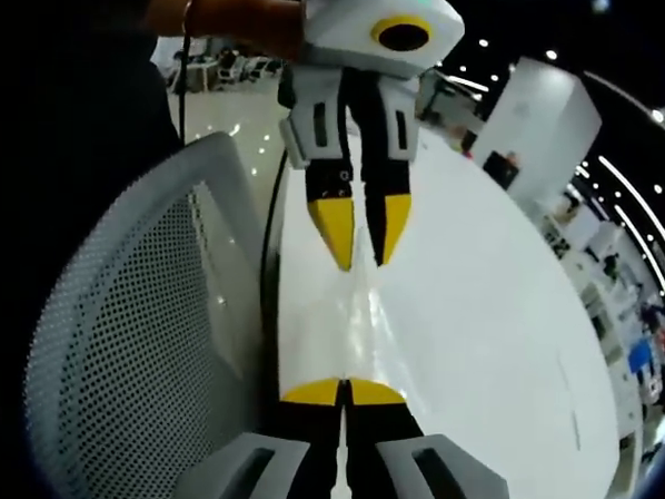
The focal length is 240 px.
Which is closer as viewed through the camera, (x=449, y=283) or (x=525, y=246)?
(x=449, y=283)

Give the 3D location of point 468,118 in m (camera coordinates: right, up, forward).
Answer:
(2.777, 2.791, 3.765)

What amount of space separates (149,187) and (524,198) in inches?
119.93

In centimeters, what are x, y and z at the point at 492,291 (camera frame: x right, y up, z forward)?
(31.0, -7.7, 37.8)

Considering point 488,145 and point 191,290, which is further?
point 488,145

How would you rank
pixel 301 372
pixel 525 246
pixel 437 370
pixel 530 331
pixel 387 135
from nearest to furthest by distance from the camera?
pixel 387 135 < pixel 301 372 < pixel 437 370 < pixel 530 331 < pixel 525 246

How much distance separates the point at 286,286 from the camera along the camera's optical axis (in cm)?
26.3

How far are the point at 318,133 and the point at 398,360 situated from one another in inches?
9.23

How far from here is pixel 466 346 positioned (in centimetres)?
27.0

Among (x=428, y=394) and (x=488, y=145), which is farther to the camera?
(x=488, y=145)

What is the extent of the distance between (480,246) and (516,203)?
2471mm

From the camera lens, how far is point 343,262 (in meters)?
0.142

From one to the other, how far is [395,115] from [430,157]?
0.908 m

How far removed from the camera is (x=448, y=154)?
44.38 inches

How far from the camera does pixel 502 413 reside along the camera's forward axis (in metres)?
0.202

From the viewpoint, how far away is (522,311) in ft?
1.207

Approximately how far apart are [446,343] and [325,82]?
0.309 meters

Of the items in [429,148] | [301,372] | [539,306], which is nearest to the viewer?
[301,372]

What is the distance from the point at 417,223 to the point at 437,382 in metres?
0.311

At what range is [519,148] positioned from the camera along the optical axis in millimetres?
1842

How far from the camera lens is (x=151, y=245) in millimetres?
121

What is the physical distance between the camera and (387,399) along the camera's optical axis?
0.262 feet

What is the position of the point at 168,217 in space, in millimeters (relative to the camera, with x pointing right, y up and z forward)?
(-116, 24, 137)
